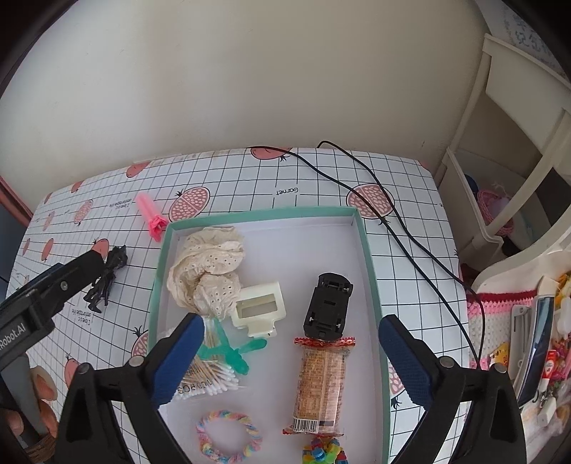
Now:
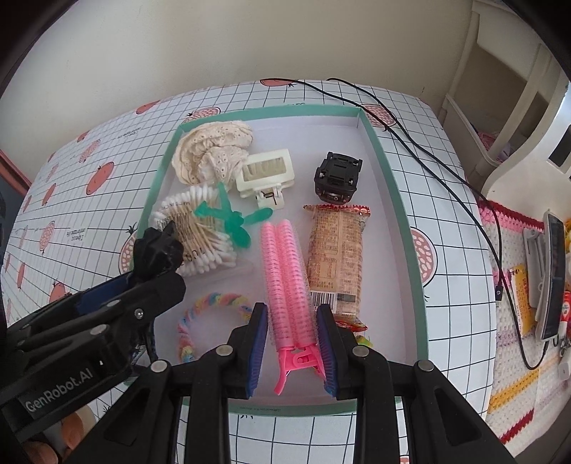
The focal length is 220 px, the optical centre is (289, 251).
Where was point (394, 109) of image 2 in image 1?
[392, 185]
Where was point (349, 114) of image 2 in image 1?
[343, 214]
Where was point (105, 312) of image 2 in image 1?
on the gripper
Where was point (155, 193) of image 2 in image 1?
[156, 310]
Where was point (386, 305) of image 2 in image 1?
[362, 414]
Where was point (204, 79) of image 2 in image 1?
[194, 136]
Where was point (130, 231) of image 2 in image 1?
[137, 333]
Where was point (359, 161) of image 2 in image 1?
[350, 286]
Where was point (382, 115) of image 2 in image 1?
[379, 199]
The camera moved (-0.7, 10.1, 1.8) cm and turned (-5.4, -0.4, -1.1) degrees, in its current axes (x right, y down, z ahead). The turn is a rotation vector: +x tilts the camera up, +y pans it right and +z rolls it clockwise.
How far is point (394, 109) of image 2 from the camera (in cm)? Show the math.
In image 1: (392, 185)
Lens distortion: too large to triangulate
Depth ≈ 25.9 cm
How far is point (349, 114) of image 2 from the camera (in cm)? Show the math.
In image 1: (343, 214)
Lens distortion: too large to triangulate
Depth ≈ 22.1 cm
